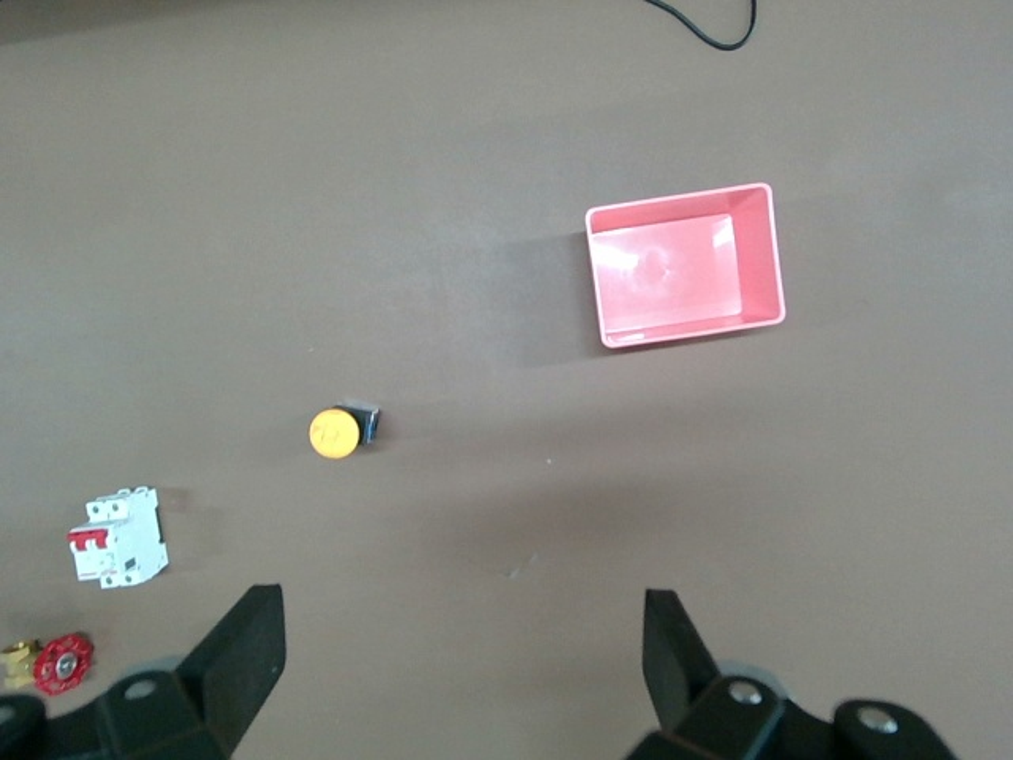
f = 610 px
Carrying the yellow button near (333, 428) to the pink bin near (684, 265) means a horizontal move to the right in the frame.
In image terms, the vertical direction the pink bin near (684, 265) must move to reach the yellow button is down.
